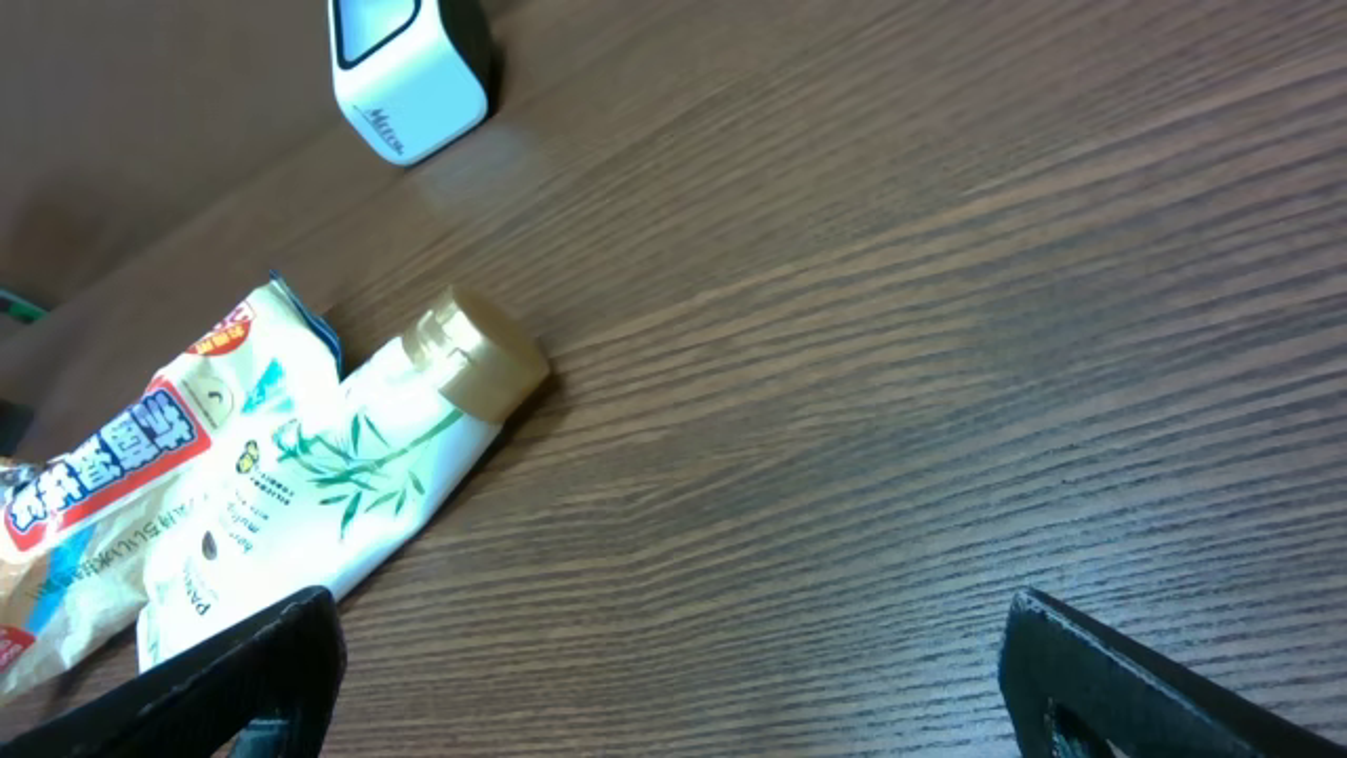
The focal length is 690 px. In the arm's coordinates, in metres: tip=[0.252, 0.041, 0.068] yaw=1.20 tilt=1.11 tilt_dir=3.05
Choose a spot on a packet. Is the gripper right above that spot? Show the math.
Packet: at (99, 504)
Going straight down, the gripper lands at: (842, 714)
Gap right in the picture ~ -0.307 m
Gap up in the picture ~ 0.096 m
Picture right, in the arm's axes = (cos(yaw), sin(yaw)) = (cos(1.20), sin(1.20)) = (0.362, 0.932)
Picture up, in the arm's axes = (-sin(yaw), cos(yaw)) = (-0.932, 0.362)
Move = gap right * picture right + gap up * picture up = -0.307 * (0.362, 0.932) + 0.096 * (-0.932, 0.362) = (-0.201, -0.251) m
Target = tip + move = (0.252, 0.041) + (-0.201, -0.251) = (0.051, -0.210) m
Distance to move = sqrt((-0.201)**2 + (-0.251)**2) = 0.322 m
Lined up (within 0.02 m)? 0.322 >= 0.02, so no
